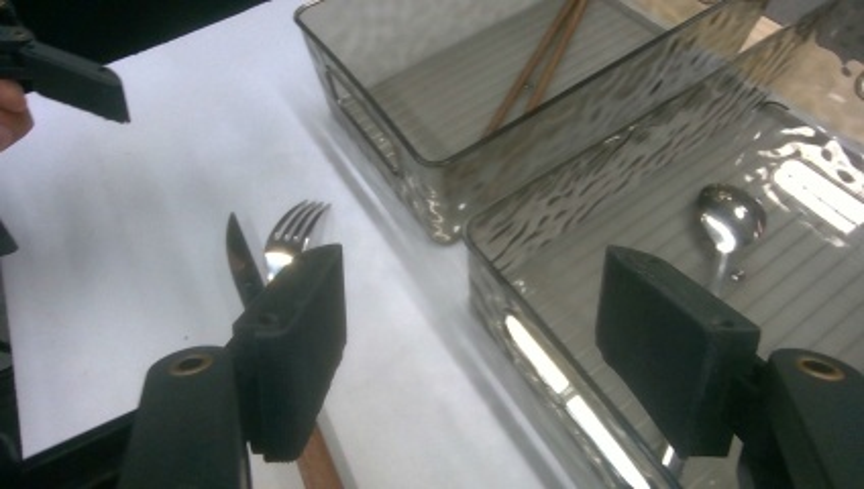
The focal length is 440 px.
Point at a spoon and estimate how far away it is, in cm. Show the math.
Location: (732, 219)
Endpoints: (713, 239), (763, 232)
Apparent size = √((763 − 713)² + (239 − 232)²) = 50 px
True size ≈ 2.8 cm
Depth = focal length × true size ÷ apparent size = 440 × 2.8 ÷ 50 = 24.6 cm
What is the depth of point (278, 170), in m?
0.305
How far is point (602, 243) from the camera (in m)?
0.258
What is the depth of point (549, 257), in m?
0.256
